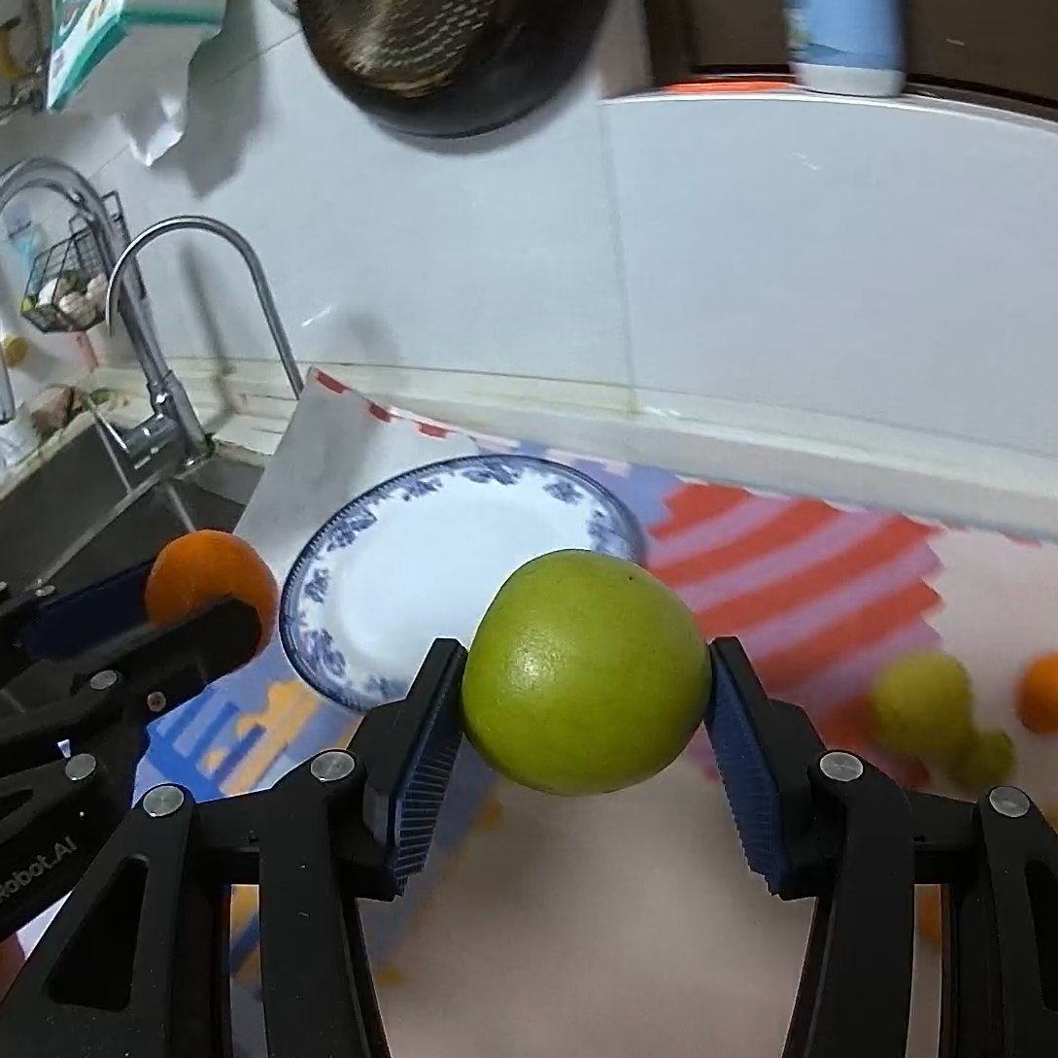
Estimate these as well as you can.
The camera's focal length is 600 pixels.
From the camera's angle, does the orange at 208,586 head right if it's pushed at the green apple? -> yes
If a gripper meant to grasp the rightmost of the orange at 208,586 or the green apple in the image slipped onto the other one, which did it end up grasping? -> the orange
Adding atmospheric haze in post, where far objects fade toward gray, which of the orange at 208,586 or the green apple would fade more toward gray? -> the orange
